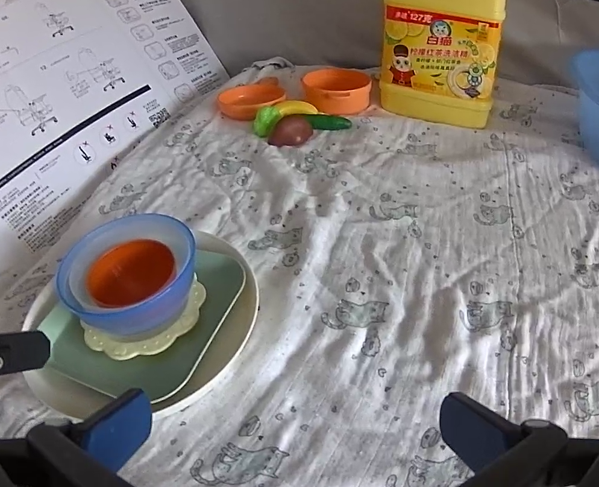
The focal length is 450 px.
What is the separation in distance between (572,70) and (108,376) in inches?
23.30

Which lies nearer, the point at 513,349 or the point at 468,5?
the point at 513,349

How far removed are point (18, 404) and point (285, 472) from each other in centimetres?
19.9

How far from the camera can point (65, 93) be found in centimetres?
52.7

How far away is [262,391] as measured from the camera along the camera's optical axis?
10.70 inches

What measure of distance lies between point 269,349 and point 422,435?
116 mm

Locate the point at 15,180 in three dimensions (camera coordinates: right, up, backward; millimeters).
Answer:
(-335, 83, -453)

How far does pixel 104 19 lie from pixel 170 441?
0.647 metres

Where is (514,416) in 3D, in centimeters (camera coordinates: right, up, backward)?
(13.8, -10.6, -24.6)

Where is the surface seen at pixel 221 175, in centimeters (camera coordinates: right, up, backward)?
(-8.4, 7.4, -47.7)

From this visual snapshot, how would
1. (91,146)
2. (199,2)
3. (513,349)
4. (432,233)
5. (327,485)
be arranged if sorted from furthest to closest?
1. (199,2)
2. (91,146)
3. (432,233)
4. (513,349)
5. (327,485)

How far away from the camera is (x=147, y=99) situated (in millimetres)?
632

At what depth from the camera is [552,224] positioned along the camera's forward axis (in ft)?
1.286

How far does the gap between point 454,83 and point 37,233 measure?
528 mm

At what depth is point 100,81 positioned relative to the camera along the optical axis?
57.4cm

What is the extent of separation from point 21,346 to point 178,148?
1.283 feet

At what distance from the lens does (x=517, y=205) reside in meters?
0.415

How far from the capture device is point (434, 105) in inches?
21.17

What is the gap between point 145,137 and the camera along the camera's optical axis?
23.89 inches

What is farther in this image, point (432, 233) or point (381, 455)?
point (432, 233)

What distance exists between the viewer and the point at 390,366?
0.932ft

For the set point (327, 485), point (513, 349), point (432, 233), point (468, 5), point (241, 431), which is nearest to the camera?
point (327, 485)

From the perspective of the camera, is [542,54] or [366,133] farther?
[542,54]
